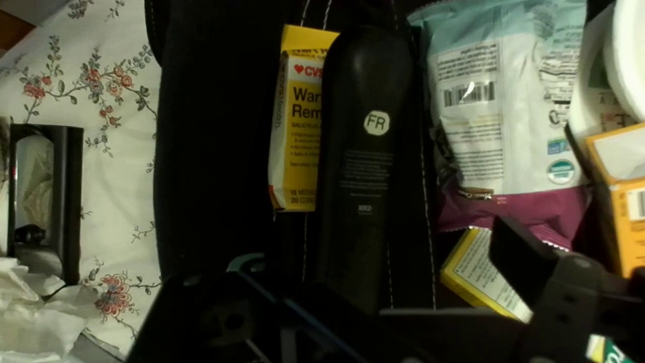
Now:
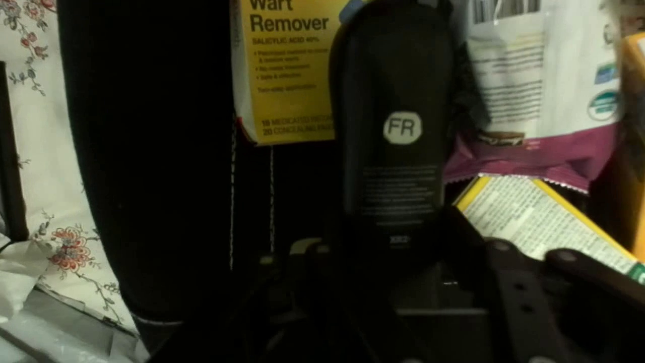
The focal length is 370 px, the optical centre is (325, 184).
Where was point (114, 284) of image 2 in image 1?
hidden
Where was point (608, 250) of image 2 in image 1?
hidden
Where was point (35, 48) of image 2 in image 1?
[110, 118]
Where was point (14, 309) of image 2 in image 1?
[65, 349]
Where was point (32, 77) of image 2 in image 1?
[104, 142]
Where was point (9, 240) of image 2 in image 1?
[64, 283]
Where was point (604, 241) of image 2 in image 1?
hidden
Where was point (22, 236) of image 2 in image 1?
[74, 281]
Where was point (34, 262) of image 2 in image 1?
[82, 306]
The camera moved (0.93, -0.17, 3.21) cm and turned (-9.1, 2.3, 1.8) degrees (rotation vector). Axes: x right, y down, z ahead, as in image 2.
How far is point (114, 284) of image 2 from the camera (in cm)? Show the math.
Same point in image 1: hidden, so can't triangulate
Depth ≈ 31.8 cm
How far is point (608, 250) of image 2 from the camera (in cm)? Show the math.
Same point in image 1: hidden, so can't triangulate
Depth ≈ 18.5 cm
